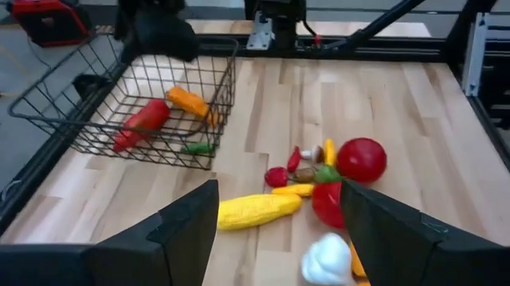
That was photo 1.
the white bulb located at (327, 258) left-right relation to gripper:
Right.
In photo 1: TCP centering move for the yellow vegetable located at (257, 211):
0.011 m to the left, then 0.138 m down.
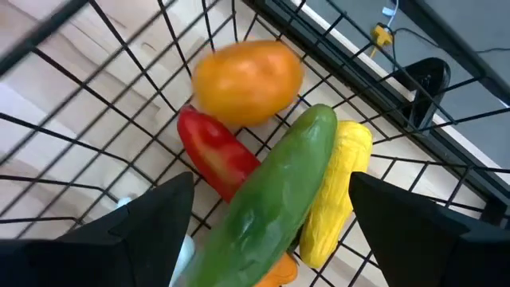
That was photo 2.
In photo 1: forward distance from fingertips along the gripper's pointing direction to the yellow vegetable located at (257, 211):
0.187 m.
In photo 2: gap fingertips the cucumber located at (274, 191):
0.051 m.
